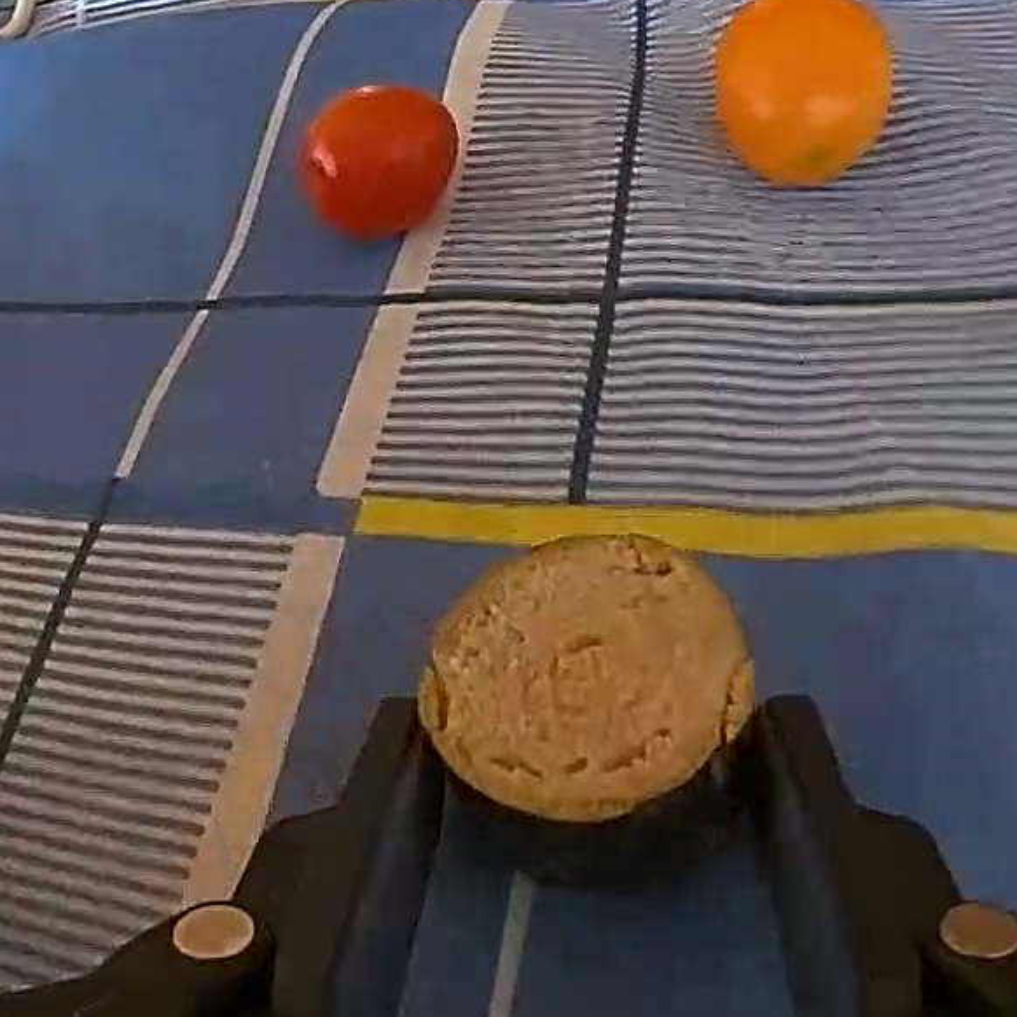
the red tomato how wide
Options: 28 millimeters | 50 millimeters

28 millimeters

In three-dimensional space, how far apart are the small orange fruit at (x=804, y=69) and the red tomato at (x=376, y=154)?
Options: 137 millimeters | 76 millimeters

76 millimeters

